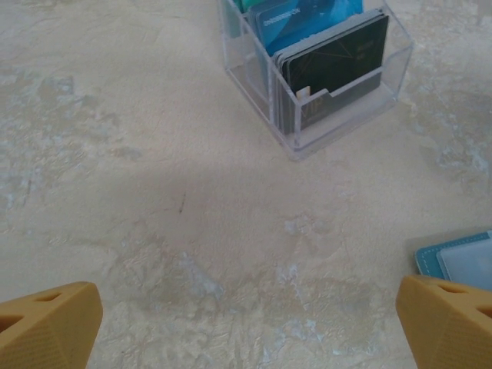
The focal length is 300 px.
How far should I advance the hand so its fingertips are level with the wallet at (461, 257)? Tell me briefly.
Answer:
3.2 in ahead.
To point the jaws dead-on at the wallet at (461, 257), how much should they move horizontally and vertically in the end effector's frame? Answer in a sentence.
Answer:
Shift 5.4 in to the right and 2.1 in down.
